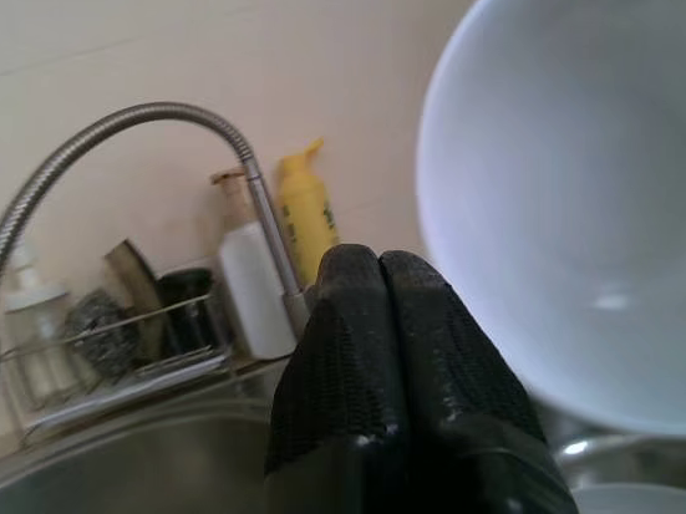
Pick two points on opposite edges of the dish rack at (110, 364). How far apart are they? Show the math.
True size ≈ 20.3 cm
Edges: (5, 400), (202, 334)
Size in the image = sqrt((202 - 5)^2 + (400 - 334)^2) = 208 px
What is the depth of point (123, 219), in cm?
51.0
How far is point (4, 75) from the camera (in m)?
0.49
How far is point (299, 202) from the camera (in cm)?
50.4
